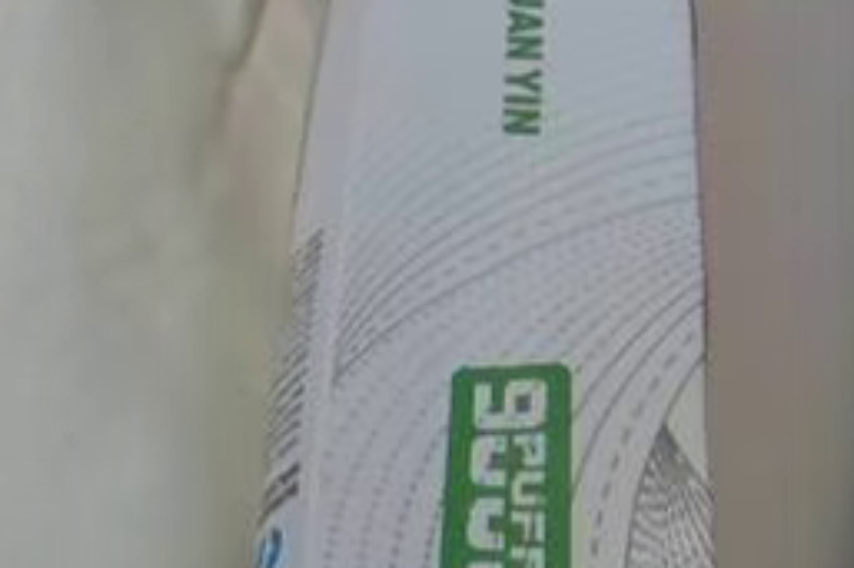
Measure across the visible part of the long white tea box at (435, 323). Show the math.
True size: about 3.3 cm
Opposite edges: (290, 323), (706, 323)
Size in the image = 706 - 290 = 416 px
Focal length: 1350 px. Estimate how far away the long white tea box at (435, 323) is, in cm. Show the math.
Distance = focal length * true size / size in the image = 1350 * 3.3 / 416 = 10.7 cm
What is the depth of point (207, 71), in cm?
14.5
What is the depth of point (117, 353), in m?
0.126
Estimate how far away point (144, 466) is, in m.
0.121
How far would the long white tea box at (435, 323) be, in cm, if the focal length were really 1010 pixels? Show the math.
Distance = focal length * true size / size in the image = 1010 * 3.3 / 416 = 8.0 cm
